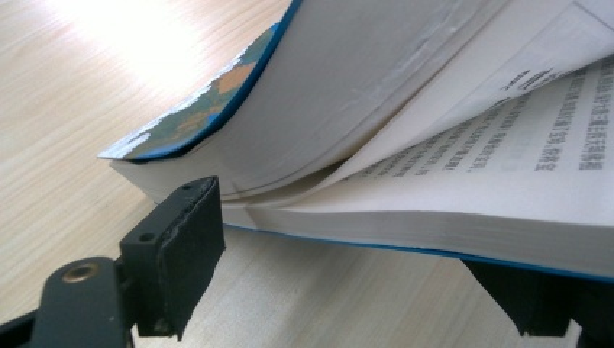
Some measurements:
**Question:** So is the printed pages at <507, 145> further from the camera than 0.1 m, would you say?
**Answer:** no

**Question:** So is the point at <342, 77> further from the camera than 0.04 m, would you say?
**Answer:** yes

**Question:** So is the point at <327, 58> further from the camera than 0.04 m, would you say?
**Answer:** yes

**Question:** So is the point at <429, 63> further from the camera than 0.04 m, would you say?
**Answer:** yes

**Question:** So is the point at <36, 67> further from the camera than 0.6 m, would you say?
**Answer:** no

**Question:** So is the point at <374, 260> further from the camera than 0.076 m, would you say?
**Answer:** yes

